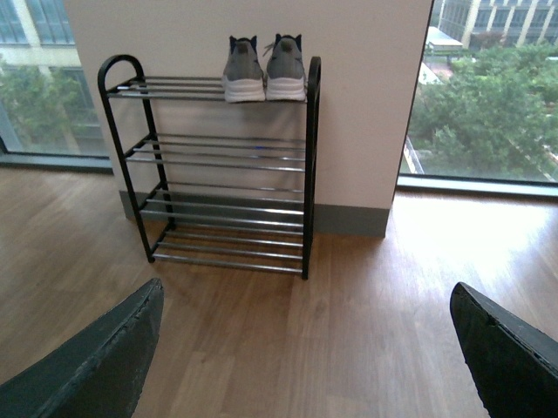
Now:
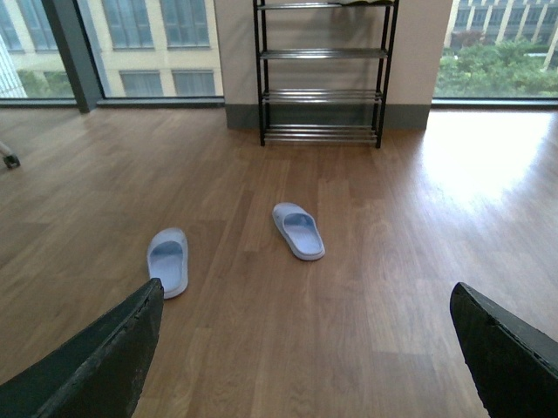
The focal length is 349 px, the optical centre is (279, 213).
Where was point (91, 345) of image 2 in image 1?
on the gripper
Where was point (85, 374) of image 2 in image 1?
on the gripper
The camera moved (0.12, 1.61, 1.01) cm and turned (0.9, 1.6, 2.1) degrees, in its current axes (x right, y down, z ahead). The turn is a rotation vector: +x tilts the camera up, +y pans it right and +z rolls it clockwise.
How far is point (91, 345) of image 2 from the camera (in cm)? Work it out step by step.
Same point in image 1: it moves with the camera, so can't triangulate
Depth ≈ 7.1 cm
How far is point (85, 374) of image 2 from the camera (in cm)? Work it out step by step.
Same point in image 1: it moves with the camera, so can't triangulate
Depth ≈ 6.5 cm
